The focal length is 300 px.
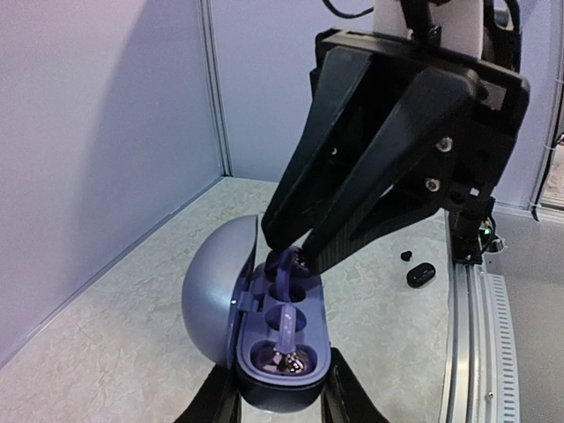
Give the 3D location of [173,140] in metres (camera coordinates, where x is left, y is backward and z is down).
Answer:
(0.307, -0.816, -0.193)

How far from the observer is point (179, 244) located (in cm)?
69.0

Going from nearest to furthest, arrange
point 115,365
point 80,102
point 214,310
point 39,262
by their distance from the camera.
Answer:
1. point 214,310
2. point 115,365
3. point 39,262
4. point 80,102

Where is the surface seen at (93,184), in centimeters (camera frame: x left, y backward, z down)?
(42.3, -59.4, -5.2)

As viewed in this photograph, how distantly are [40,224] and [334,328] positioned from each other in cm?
59.8

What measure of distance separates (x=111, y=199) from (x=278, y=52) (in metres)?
0.607

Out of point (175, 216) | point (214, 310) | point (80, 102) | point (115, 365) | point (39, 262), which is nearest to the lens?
point (214, 310)

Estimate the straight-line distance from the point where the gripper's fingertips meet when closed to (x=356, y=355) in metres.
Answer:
0.374

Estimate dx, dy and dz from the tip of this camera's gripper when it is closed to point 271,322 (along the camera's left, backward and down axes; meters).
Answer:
(0.003, 0.003, -0.016)

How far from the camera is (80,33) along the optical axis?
473mm

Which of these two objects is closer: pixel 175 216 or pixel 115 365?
pixel 115 365

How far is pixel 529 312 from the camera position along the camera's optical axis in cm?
39.9

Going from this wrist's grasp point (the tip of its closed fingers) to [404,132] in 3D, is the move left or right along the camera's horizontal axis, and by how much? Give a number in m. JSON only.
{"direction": "right", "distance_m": 0.038}

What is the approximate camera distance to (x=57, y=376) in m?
0.363

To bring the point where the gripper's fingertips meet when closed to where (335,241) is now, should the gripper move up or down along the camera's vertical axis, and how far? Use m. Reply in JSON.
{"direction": "up", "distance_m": 0.042}

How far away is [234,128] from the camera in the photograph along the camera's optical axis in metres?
0.992

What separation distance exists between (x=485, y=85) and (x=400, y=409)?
39.6 centimetres

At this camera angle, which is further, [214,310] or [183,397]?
[183,397]

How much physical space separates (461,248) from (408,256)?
128 millimetres

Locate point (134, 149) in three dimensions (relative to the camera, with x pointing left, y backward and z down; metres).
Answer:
(0.368, -0.693, -0.147)

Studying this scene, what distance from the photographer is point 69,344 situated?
1.398ft

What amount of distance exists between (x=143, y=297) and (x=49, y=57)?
52.6 cm

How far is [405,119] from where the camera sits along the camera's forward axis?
0.284 feet

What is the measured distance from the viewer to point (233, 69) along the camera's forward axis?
0.879 m

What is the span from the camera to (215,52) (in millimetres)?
874

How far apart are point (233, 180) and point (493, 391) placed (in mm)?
901
